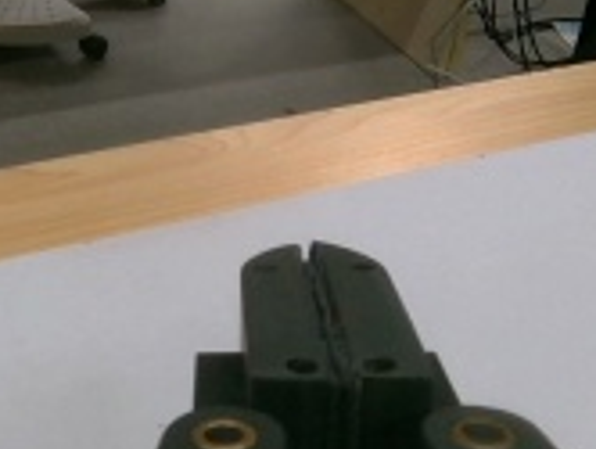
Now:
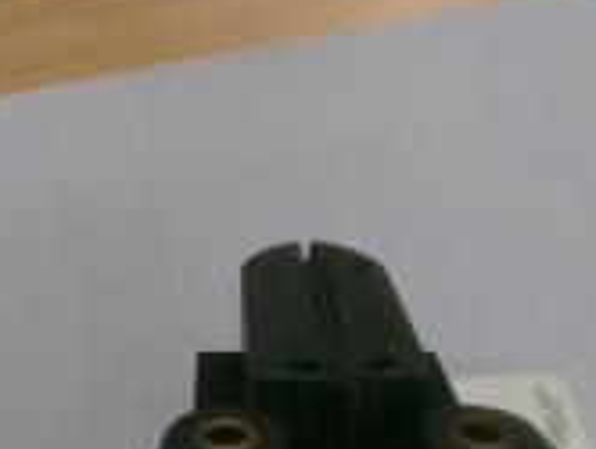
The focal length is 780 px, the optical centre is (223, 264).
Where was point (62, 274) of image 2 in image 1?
[16, 417]
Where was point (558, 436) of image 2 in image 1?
out of view
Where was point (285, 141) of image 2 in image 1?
[213, 298]
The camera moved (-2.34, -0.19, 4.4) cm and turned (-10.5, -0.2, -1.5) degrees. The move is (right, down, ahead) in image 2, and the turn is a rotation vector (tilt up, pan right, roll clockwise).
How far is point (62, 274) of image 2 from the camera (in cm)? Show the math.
In image 1: (16, 417)
Lens distortion: small
Corrected for the turn = (16, 417) rotated by (10.5, 0.2, 1.5) degrees = (21, 267)
Shift in x = 21 − 62 = -41 px
Pixels from centre = 21 − 223 = -202 px
Depth = (focal length × move right − pixels from centre × move ahead) ÷ shift = (780 × (-2.34) − (-202) × 4.4) ÷ (-41) = (-1825.2 − (-888.8)) ÷ (-41) = -936.4 ÷ (-41) = 22.8 cm
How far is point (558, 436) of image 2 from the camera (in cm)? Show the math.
In image 1: out of view, so can't triangulate
Depth by eye ≈ 17.1 cm
